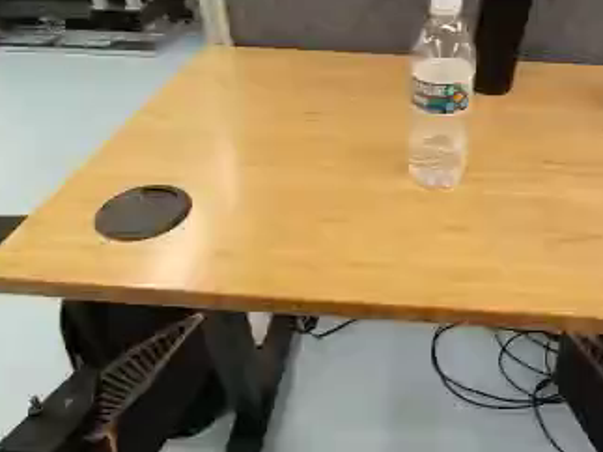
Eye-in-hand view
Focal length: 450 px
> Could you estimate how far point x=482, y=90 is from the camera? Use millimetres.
676 millimetres
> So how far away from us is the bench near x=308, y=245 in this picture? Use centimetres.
45.1 centimetres
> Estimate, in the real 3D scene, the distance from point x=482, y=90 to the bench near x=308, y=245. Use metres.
0.431 metres
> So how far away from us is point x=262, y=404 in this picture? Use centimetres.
97.8 centimetres
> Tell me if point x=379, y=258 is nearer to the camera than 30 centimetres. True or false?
false
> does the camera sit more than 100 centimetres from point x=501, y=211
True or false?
false
